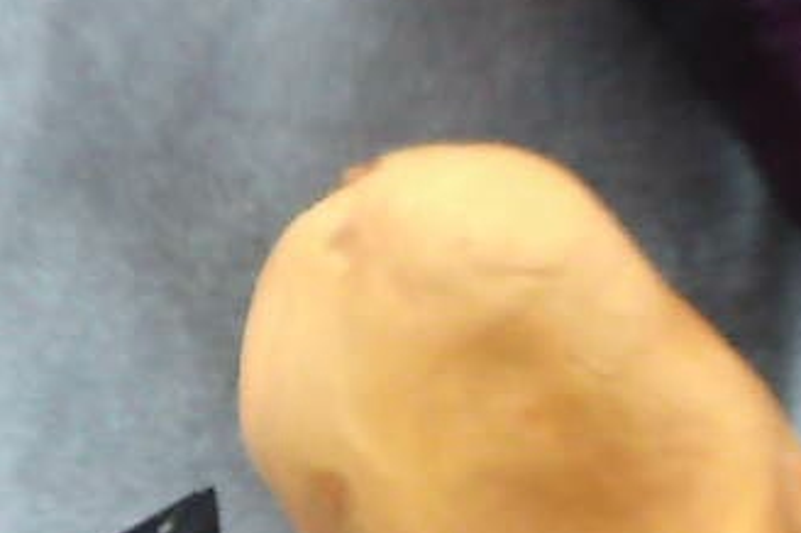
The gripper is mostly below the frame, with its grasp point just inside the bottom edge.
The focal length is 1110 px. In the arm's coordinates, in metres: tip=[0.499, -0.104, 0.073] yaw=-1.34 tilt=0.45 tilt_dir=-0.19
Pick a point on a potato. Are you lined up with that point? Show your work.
Potato: at (528, 468)
Going straight down, the gripper lands at: (523, 522)
Error right in the picture ≈ 0.000 m
Error up in the picture ≈ 0.006 m
Picture right, in the arm's axes = (cos(yaw), sin(yaw)) = (cos(-1.34), sin(-1.34)) = (0.229, -0.973)
Picture up, in the arm's axes = (-sin(yaw), cos(yaw)) = (0.973, 0.229)
Move = error right × picture right + error up × picture up = 0.000 × (0.229, -0.973) + 0.006 × (0.973, 0.229) = (0.006, 0.001) m
Goal = tip + move = (0.499, -0.104) + (0.006, 0.001) = (0.505, -0.103) m
Length of the move = √(0.006² + 0.001²) = 0.006 m
Lined up (within 0.02 m)? 0.006 < 0.02, so yes
